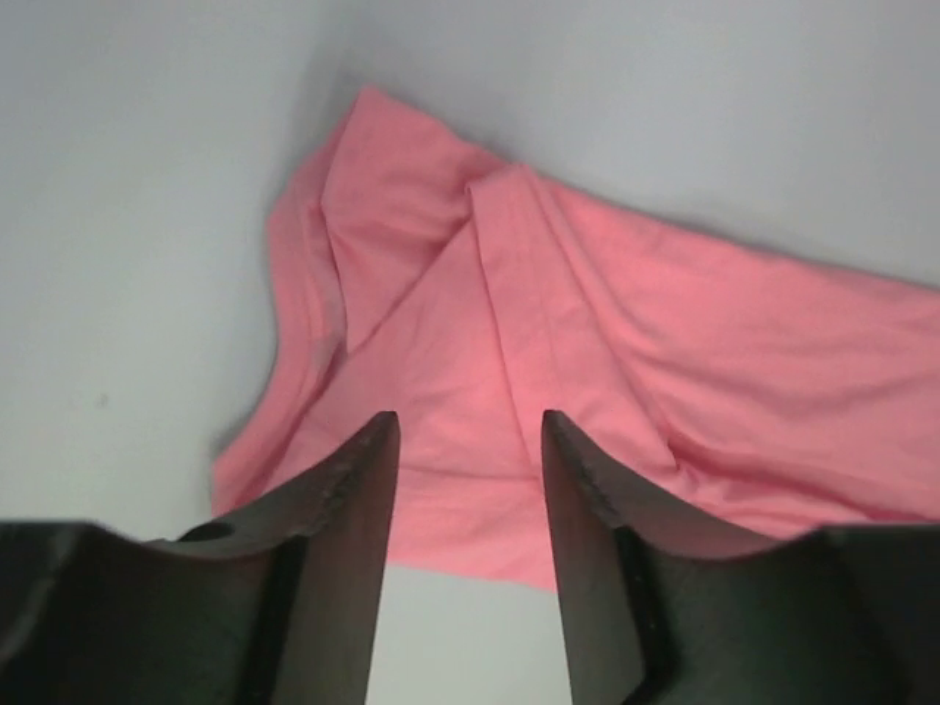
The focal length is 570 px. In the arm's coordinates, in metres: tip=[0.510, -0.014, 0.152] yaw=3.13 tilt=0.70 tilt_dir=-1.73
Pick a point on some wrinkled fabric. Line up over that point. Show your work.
Wrinkled fabric: at (458, 293)
Going straight down, the gripper lands at: (437, 337)
Gap right in the picture ≈ 0.011 m
Gap up in the picture ≈ 0.020 m
Picture right, in the arm's axes = (cos(yaw), sin(yaw)) = (cos(3.13), sin(3.13)) = (-1.000, 0.012)
Picture up, in the arm's axes = (-sin(yaw), cos(yaw)) = (-0.012, -1.000)
Move = gap right × picture right + gap up × picture up = 0.011 × (-1.000, 0.012) + 0.020 × (-0.012, -1.000) = (-0.011, -0.020) m
Target = tip + move = (0.510, -0.014) + (-0.011, -0.020) = (0.499, -0.034) m
Distance to move = √((-0.011)² + (-0.020)²) = 0.023 m
Lined up to begin with (within 0.02 m)? 0.023 ≥ 0.02, so no
